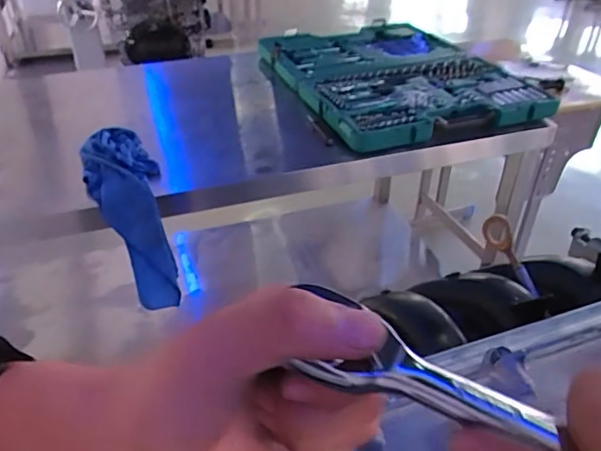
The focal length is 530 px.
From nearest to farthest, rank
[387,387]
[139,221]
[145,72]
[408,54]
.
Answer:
[387,387] → [139,221] → [408,54] → [145,72]

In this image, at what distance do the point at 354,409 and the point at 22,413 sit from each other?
138mm

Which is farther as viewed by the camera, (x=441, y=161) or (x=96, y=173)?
(x=441, y=161)

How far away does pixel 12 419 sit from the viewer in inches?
8.57

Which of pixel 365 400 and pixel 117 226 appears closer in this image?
pixel 365 400

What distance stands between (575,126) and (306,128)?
0.716 meters

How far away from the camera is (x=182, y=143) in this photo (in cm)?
147.2

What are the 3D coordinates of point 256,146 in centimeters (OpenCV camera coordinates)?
(-10.0, -17.7, 118.3)

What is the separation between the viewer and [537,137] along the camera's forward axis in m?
1.212

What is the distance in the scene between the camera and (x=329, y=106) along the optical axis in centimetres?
120.9

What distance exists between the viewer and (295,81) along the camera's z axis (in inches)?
54.66

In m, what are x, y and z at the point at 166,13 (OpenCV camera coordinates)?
(-0.689, -1.088, 2.710)

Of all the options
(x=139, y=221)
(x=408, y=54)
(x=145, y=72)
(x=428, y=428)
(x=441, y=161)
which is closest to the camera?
(x=428, y=428)

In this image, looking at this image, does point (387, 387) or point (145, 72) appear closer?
point (387, 387)

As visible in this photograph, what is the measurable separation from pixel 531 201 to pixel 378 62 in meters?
0.619

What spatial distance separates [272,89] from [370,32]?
0.391 m

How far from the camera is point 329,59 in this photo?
1.512 metres

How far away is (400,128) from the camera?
1123 mm

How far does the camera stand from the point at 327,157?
115.3 centimetres

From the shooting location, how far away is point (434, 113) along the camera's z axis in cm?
116.2

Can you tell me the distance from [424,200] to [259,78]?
86.4 cm

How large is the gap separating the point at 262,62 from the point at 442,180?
968 millimetres

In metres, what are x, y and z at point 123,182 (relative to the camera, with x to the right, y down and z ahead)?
(-0.345, -0.083, 1.028)
